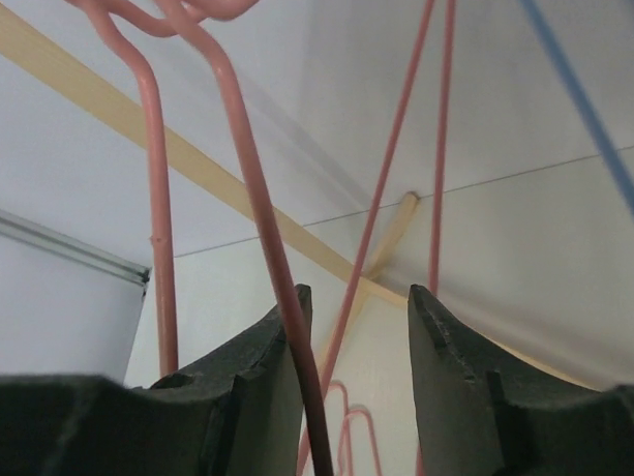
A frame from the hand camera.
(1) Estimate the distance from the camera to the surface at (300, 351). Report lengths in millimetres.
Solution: 114
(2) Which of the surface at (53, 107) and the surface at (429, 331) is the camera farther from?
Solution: surface at (53, 107)
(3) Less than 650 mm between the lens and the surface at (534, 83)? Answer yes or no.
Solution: Yes
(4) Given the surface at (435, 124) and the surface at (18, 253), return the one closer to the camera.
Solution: surface at (435, 124)
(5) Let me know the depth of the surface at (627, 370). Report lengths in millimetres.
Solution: 386
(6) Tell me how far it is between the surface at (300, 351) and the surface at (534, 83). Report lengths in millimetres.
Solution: 402
